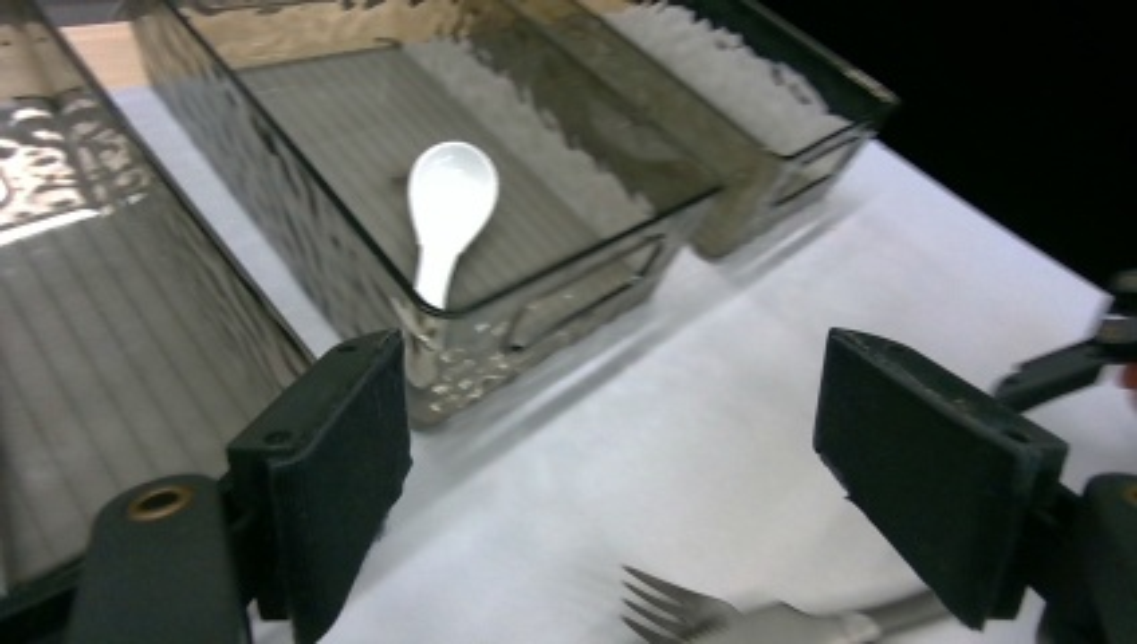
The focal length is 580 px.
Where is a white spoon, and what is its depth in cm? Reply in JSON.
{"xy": [451, 191], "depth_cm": 28.7}
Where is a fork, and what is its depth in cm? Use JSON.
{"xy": [687, 615], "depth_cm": 20.7}
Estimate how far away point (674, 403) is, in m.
0.269
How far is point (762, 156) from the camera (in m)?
0.286
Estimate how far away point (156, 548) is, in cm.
5.4
